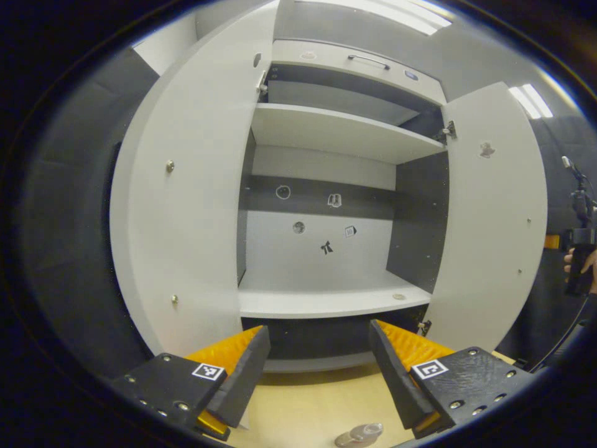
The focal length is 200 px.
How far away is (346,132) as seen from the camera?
458 mm

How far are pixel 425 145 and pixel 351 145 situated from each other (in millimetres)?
223

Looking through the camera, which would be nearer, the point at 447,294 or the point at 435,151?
the point at 447,294

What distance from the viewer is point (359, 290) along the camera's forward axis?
506mm

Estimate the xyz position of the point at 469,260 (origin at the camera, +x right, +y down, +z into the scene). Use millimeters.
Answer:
(386, 93, 322)

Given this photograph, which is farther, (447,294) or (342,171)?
(342,171)

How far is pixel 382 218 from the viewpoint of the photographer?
0.693 m

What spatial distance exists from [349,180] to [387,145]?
20.5cm

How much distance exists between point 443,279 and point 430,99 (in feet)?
1.932

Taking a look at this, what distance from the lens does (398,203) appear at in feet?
2.183

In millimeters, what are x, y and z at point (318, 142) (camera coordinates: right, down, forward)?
(57, -280, 555)

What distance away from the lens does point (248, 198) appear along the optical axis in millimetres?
589

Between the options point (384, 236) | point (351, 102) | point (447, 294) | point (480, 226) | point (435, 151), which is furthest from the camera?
point (384, 236)

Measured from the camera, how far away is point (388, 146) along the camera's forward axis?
1.651 feet

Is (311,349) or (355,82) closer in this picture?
(355,82)

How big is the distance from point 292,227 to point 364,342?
19.26 inches

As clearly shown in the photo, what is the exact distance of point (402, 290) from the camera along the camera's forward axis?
19.40 inches

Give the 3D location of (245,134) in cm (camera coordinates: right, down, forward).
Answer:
(-9.9, -18.5, 32.0)

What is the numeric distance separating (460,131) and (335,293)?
1.958ft

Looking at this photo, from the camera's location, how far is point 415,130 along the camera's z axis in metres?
0.535

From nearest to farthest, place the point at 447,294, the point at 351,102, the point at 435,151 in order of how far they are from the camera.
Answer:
the point at 447,294 → the point at 435,151 → the point at 351,102

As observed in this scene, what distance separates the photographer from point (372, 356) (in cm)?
41.9

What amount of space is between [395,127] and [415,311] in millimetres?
589
